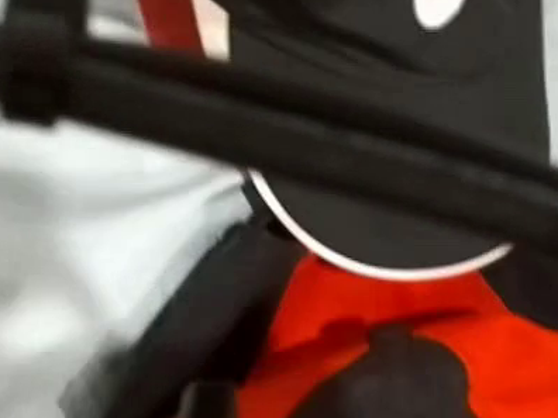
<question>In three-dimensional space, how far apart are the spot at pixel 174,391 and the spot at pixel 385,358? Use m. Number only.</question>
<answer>0.071</answer>
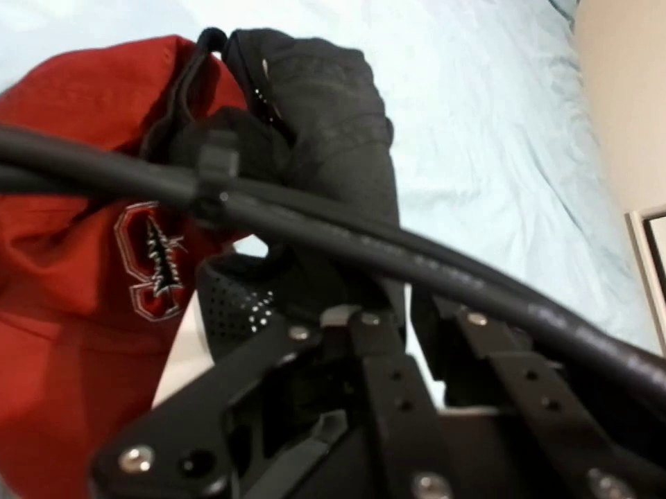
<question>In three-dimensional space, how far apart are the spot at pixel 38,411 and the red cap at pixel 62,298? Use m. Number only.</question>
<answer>0.056</answer>
